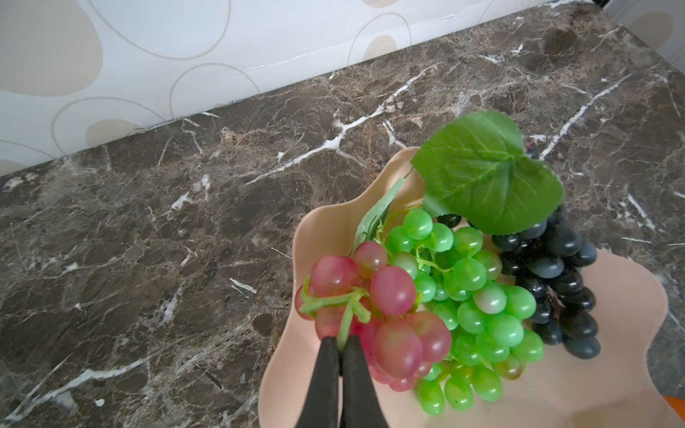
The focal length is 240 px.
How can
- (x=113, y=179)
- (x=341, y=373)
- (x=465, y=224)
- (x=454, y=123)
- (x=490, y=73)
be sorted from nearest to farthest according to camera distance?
(x=341, y=373), (x=454, y=123), (x=465, y=224), (x=113, y=179), (x=490, y=73)

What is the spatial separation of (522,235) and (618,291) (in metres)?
0.09

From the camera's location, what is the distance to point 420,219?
15.3 centimetres

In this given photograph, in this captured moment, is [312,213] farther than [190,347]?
No

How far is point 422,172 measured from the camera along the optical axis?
15.2cm

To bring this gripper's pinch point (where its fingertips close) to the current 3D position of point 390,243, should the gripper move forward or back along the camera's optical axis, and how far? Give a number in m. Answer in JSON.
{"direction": "forward", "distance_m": 0.072}

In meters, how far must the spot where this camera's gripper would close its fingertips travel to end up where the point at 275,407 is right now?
0.07

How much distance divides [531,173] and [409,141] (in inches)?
6.41

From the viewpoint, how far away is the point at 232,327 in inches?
7.69

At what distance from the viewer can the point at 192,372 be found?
18.3cm

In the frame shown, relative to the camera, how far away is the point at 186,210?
0.23 metres

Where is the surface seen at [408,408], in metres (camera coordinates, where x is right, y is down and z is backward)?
(0.050, 0.132, -0.174)

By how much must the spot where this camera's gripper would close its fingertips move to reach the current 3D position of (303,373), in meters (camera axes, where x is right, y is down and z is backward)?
(-0.022, 0.042, -0.054)

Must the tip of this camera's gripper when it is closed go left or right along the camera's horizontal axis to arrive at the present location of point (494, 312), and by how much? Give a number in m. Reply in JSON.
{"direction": "right", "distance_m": 0.094}

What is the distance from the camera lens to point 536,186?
12.1 centimetres

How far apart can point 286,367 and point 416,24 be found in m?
0.40

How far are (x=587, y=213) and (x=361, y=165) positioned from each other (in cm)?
24.0

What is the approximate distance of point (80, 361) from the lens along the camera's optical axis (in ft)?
0.60

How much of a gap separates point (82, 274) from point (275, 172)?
181mm

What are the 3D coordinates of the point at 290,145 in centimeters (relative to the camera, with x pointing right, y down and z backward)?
(-5.4, -6.9, -26.0)

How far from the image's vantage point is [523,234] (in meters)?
0.14

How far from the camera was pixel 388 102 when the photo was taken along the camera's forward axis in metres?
0.29

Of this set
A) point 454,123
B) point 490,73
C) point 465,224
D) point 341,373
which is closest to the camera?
point 341,373

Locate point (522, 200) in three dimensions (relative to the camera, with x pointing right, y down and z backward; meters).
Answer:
(0.098, -0.006, -0.128)

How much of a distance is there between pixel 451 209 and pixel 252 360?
7.23 inches

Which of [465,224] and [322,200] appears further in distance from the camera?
[322,200]

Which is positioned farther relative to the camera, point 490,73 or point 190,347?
point 490,73
